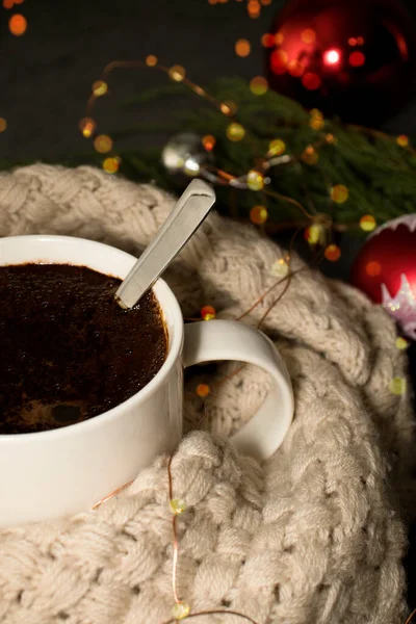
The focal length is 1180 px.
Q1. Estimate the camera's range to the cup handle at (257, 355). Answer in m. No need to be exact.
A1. 0.34 m from the camera.

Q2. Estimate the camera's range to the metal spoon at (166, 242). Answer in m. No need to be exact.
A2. 0.34 m from the camera.

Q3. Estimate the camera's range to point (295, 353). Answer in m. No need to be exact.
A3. 0.38 m from the camera.

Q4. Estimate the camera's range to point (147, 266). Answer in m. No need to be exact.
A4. 0.34 m from the camera.

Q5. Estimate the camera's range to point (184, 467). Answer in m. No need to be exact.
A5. 0.33 m from the camera.

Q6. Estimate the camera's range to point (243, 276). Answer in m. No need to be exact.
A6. 0.39 m from the camera.

